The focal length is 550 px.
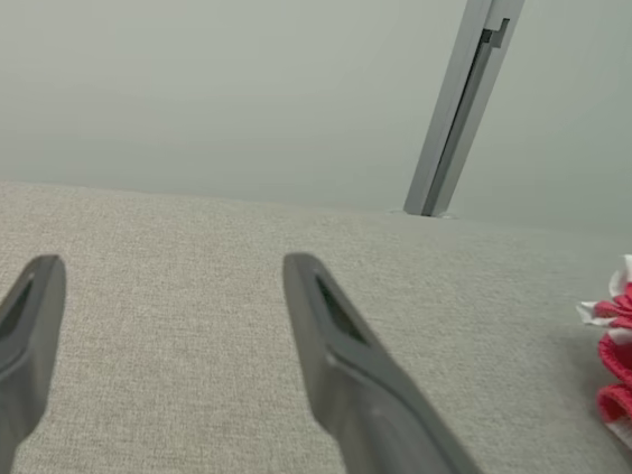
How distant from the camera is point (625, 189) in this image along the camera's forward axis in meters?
0.877

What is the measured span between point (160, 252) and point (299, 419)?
0.511ft

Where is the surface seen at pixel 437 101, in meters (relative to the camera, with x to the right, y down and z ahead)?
(0.151, -0.175, 0.758)

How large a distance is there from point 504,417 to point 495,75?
0.575 metres

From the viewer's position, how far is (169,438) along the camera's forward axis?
0.739 ft

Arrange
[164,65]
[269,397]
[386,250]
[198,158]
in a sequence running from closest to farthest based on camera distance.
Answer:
[269,397], [386,250], [164,65], [198,158]

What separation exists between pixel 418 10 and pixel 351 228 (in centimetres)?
37.3

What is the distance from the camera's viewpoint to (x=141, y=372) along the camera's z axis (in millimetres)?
253

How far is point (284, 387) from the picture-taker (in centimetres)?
26.6

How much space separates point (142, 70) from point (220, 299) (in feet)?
1.456

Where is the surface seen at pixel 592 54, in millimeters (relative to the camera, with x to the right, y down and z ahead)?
(337, -229, 769)

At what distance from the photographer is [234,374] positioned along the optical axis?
10.44 inches

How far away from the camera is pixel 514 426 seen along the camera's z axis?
0.279 meters

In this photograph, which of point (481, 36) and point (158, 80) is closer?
point (158, 80)

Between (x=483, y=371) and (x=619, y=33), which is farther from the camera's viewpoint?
(x=619, y=33)

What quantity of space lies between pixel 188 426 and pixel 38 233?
197mm

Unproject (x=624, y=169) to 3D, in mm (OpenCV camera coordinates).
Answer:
(415, -93, 860)

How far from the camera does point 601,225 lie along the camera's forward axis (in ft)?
2.942

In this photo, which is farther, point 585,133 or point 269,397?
point 585,133

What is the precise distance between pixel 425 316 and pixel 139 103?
0.485 meters

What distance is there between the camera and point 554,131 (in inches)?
32.00

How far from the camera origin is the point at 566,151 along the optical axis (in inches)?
32.74

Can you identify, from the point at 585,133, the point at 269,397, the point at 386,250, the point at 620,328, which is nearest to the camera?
the point at 269,397
